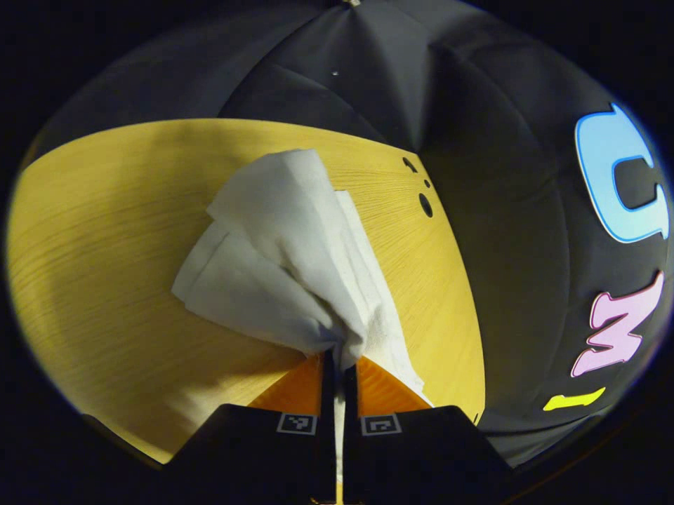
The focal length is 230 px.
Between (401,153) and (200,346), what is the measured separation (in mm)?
476

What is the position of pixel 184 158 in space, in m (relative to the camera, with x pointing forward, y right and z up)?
(0.112, -0.101, 0.072)

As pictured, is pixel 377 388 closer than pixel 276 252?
Yes

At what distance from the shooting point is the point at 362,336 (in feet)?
0.42

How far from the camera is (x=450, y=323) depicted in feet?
1.18

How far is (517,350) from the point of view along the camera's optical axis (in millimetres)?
424

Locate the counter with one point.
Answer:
(96, 231)

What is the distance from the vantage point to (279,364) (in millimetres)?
125

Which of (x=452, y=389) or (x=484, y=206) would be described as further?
(x=484, y=206)

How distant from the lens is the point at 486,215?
414mm

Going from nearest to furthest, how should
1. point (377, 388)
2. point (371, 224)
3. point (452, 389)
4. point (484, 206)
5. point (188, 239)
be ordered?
point (377, 388)
point (188, 239)
point (371, 224)
point (452, 389)
point (484, 206)

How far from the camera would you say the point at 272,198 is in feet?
0.38

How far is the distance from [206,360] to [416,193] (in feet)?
1.39

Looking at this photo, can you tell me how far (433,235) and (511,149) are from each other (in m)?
0.26

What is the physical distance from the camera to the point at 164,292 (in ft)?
0.30

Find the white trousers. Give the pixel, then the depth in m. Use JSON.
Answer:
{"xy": [286, 259], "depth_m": 0.121}

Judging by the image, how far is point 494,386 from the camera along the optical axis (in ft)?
1.69

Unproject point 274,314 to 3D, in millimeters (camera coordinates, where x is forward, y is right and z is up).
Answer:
(122, -37, -41)

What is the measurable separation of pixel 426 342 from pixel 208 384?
0.921ft
